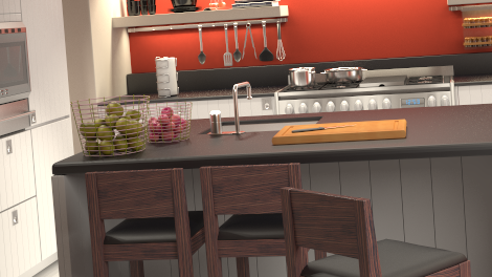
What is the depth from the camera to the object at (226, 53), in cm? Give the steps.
Edge pixels: (226, 23), (226, 67)
True size across the line of sight ≈ 36.0 cm
Size in pixels = 67 - 23 = 44 px
Focal length ≈ 930 px
Distance = focal length * true size / size in pixels = 930 * 36.0 / 44 = 760.9 cm
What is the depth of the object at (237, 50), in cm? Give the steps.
Edge pixels: (234, 23), (239, 62)
True size across the line of sight ≈ 31.9 cm
Size in pixels = sqrt((239 - 234)^2 + (62 - 23)^2) = 39 px
Distance = focal length * true size / size in pixels = 930 * 31.9 / 39 = 760.7 cm
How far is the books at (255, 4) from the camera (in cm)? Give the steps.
Edge pixels: (232, 4), (278, 2)
True size across the line of sight ≈ 37.2 cm
Size in pixels = sqrt((278 - 232)^2 + (4 - 2)^2) = 46 px
Distance = focal length * true size / size in pixels = 930 * 37.2 / 46 = 752.1 cm
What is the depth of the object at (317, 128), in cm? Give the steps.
Edge pixels: (290, 131), (351, 124)
True size across the line of sight ≈ 26.9 cm
Size in pixels = sqrt((351 - 290)^2 + (131 - 124)^2) = 61 px
Distance = focal length * true size / size in pixels = 930 * 26.9 / 61 = 410.1 cm
